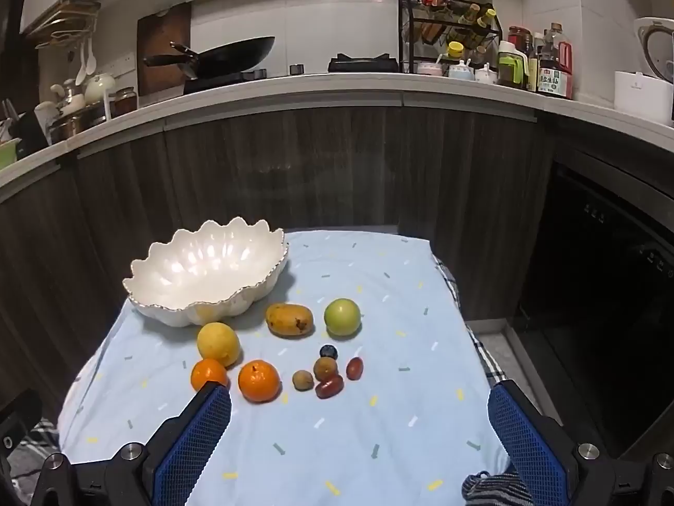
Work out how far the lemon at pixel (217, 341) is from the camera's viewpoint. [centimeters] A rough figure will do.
35 cm
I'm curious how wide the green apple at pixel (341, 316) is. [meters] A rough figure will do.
0.05 m
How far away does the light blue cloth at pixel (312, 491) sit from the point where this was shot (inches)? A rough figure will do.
10 in
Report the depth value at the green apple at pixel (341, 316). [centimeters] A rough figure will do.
40 cm
